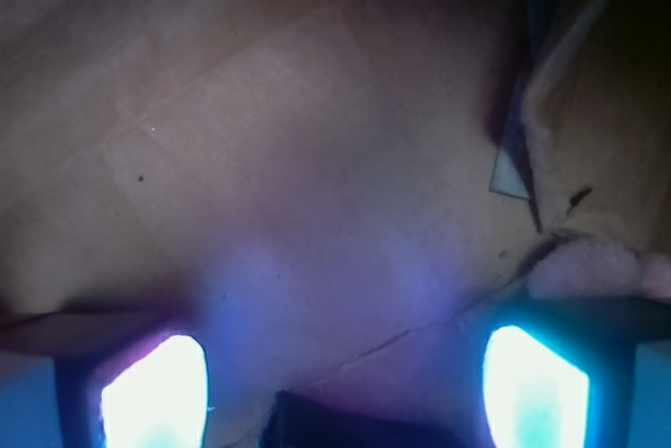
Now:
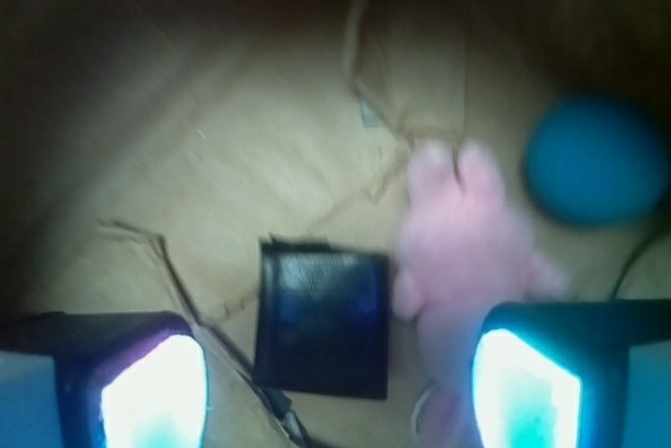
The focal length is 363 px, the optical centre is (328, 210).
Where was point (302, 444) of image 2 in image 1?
out of view
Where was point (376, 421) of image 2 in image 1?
out of view
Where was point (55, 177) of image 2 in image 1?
out of view
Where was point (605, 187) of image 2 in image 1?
out of view
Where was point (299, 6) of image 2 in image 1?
out of view
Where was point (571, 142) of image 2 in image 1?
out of view
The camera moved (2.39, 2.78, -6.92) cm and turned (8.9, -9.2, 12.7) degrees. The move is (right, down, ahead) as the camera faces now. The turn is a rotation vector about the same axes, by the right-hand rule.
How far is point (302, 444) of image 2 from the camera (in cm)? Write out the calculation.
Match in image 1: out of view, so can't triangulate
Depth by eye ~ 12.3 cm
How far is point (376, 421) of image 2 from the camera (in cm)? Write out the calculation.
Match in image 1: out of view, so can't triangulate
Depth by eye ~ 12.0 cm
